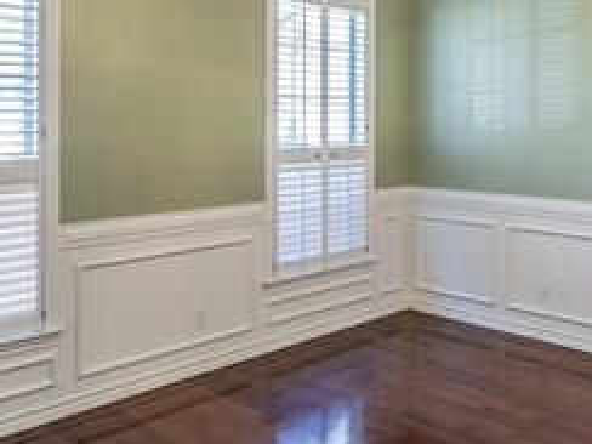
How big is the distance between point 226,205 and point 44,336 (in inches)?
43.7

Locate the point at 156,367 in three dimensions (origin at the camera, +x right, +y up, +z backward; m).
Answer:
(-0.68, -0.74, -4.28)

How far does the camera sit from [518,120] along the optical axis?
451 centimetres

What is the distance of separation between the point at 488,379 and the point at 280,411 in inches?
44.2

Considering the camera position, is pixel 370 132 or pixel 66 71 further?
pixel 370 132

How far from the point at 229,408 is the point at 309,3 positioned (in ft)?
7.90

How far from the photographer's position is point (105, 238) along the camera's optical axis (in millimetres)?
4012

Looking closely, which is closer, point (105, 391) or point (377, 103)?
point (105, 391)

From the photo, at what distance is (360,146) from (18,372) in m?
2.31

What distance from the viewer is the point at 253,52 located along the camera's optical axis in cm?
438

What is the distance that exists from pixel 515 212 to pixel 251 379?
1.90 m

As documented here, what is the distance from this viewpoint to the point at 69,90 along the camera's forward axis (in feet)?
12.4

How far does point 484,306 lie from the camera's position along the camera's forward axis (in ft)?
16.1

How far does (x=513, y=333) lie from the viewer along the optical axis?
472 centimetres

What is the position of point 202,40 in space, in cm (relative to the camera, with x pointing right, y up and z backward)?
(-50, 103, -418)

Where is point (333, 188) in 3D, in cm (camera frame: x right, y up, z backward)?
(27, 23, -484)

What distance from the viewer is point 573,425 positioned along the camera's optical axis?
339cm

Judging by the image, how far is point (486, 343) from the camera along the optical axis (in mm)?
4595

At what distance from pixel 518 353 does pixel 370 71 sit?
6.90 feet

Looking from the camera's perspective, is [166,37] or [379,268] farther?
[379,268]

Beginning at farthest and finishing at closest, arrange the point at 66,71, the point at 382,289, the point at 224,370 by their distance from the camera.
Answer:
the point at 382,289, the point at 224,370, the point at 66,71

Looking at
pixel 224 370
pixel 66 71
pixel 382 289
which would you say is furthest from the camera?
pixel 382 289

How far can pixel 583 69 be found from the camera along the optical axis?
4.07 metres
